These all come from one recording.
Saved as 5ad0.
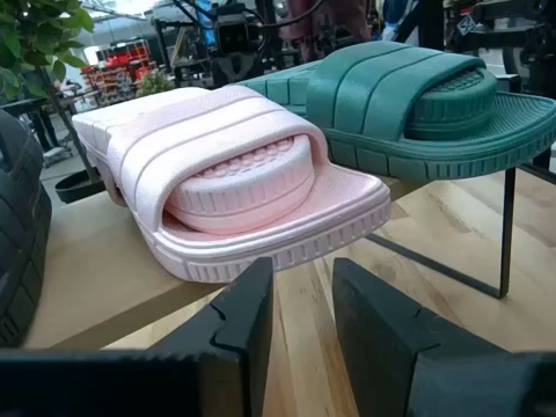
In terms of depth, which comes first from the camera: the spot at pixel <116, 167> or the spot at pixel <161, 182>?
The spot at pixel <161, 182>
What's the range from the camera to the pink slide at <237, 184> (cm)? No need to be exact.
Approx. 14 centimetres
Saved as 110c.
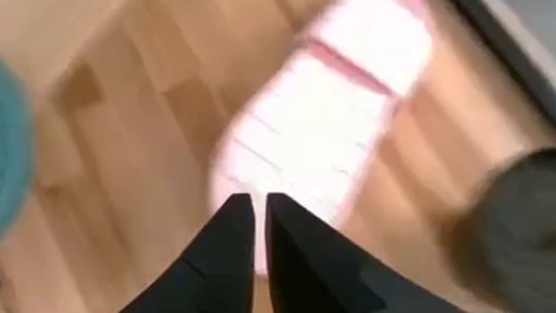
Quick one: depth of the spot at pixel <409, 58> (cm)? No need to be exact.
Approx. 42 centimetres
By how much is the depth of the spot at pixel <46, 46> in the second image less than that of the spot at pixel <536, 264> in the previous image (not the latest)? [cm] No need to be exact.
7 centimetres
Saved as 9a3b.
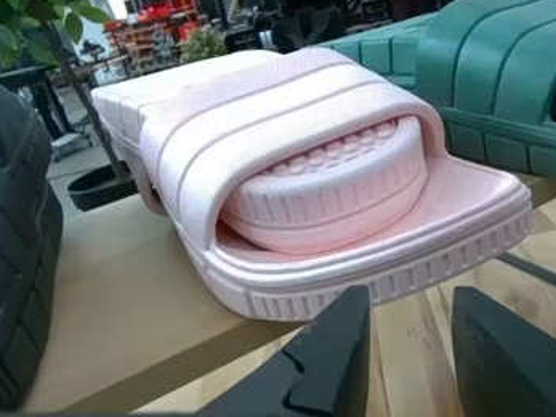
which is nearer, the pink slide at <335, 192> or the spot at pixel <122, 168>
The pink slide at <335, 192>
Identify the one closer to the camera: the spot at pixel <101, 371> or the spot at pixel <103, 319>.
The spot at pixel <101, 371>
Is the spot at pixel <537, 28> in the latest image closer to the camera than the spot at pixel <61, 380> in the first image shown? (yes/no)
No
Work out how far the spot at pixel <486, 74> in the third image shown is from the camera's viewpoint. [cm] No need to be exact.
Approx. 21 centimetres
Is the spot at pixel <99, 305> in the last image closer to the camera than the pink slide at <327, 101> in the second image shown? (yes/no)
Yes
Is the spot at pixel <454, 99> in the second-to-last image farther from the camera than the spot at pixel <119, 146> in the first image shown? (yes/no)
Yes
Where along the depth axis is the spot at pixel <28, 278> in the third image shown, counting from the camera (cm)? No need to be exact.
Approx. 20 centimetres
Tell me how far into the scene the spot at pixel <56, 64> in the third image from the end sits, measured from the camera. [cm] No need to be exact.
Approx. 53 centimetres
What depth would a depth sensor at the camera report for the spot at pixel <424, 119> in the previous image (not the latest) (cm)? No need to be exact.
Approx. 46 centimetres
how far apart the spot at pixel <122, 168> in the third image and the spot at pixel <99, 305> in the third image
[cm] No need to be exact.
Approx. 48 centimetres
